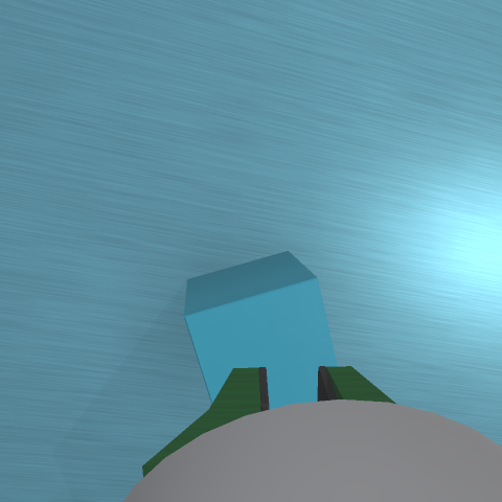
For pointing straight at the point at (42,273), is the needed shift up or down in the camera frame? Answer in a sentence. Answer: Camera frame says up.
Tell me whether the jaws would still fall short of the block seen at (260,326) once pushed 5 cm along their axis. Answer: No.
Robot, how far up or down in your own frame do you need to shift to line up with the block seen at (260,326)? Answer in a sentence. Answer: The block seen at (260,326) is 0.6 cm up.
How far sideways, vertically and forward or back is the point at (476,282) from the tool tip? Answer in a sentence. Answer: Go 9.2 cm to the right, 0.1 cm up and 8.1 cm forward.
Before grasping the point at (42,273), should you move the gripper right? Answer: No.
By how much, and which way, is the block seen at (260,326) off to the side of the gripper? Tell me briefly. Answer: 0.7 cm to the left, approximately.
